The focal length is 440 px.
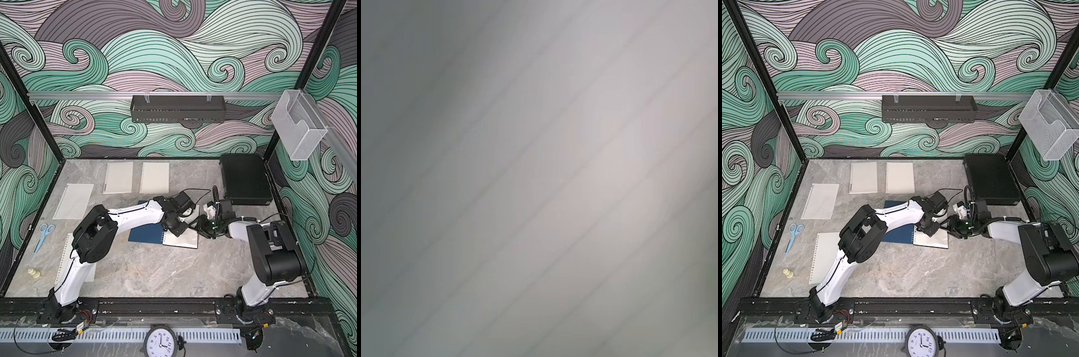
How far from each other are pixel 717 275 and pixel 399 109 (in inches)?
2.36

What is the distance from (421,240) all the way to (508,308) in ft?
0.061

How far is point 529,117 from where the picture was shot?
0.080 m

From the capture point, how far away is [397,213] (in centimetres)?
8.7

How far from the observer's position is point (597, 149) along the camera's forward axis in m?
0.077

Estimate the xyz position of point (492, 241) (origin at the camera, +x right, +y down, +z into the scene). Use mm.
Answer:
(-8, 11, 83)

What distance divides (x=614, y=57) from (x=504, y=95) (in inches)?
0.75

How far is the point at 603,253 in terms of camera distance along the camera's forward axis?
7.7 centimetres

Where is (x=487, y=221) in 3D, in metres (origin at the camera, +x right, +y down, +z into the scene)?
(-0.008, 0.007, 0.083)

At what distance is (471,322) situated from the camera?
0.085m

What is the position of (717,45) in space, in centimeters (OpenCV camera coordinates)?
(2.8, -2.0, 7.0)

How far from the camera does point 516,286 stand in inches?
3.23

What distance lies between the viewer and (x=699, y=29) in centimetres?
7.1

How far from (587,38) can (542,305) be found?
4.3 cm

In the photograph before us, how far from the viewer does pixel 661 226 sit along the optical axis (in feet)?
0.244

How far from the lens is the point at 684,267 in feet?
0.241

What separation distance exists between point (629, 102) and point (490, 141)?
24 millimetres

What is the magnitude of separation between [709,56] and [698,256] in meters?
0.031
